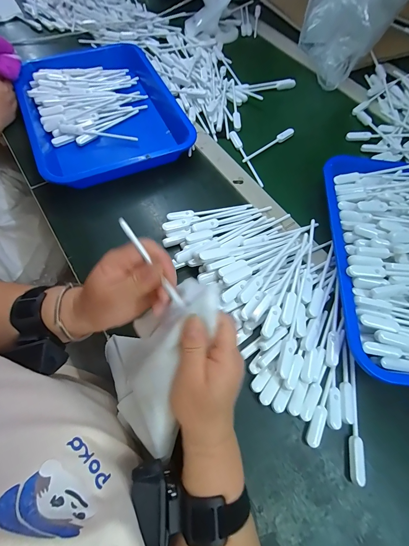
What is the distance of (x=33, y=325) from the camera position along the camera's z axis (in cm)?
28.4

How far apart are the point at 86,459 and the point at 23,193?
2.149 ft

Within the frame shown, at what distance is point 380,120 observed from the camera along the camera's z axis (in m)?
0.57

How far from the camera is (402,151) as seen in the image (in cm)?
52.7

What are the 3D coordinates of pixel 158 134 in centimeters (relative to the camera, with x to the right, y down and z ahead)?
(-9.0, -27.0, 53.4)

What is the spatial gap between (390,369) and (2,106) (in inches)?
29.02

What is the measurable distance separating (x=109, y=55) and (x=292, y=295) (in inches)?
25.06

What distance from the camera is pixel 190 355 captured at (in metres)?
0.23

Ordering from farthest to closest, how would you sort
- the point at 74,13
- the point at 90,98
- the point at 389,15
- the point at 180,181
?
1. the point at 74,13
2. the point at 389,15
3. the point at 90,98
4. the point at 180,181

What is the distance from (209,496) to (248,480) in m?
0.09

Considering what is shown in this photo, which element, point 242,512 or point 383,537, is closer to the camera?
point 242,512

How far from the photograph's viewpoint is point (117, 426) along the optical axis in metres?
0.32

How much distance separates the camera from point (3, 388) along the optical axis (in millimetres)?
219

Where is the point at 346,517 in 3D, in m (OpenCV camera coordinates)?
(0.146, 0.251, 0.282)

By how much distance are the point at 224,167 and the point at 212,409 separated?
0.40 m

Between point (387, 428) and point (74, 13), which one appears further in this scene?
point (74, 13)

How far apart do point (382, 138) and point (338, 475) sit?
1.900 ft

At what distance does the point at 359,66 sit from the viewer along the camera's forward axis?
2.154 ft

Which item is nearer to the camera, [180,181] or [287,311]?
[287,311]

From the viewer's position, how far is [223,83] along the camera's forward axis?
0.59m

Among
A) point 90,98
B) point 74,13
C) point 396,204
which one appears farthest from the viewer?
point 74,13

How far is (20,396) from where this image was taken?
22.4cm

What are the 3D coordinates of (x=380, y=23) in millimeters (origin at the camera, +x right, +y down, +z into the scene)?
(386, -544, 599)
